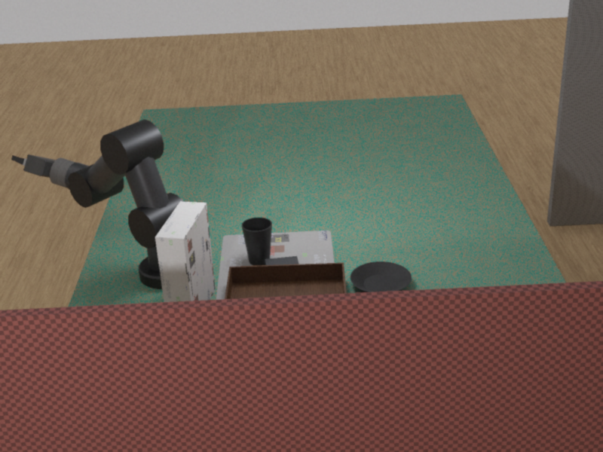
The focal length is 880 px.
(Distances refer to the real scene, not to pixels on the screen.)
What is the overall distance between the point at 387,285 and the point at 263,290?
290 millimetres

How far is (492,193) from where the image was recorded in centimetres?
244.8

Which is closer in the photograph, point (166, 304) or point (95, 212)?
point (166, 304)

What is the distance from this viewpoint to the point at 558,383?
1.382 m

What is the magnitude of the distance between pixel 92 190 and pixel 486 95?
3.175 m

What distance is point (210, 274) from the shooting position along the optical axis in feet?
6.616

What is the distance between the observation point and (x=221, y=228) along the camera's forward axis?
2.332 meters

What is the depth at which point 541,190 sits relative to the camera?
383.5 centimetres

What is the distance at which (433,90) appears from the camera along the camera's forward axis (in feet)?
16.484

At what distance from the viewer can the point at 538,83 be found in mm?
5052

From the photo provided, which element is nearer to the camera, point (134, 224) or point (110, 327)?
point (110, 327)

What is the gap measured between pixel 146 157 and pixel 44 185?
226.5 centimetres

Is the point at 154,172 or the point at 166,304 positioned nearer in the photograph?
the point at 166,304

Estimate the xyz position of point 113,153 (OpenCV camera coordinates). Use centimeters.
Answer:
(-42.4, -16.4, 197.5)

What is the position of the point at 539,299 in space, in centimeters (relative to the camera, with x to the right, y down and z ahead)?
(35.4, 10.9, 130.6)

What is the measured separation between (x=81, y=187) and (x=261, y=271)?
553 mm

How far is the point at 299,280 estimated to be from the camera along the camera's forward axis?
2.074 metres

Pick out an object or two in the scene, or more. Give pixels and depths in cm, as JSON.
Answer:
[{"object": "box", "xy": [186, 255], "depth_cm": 183.6}, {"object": "cup", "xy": [258, 239], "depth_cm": 210.6}]
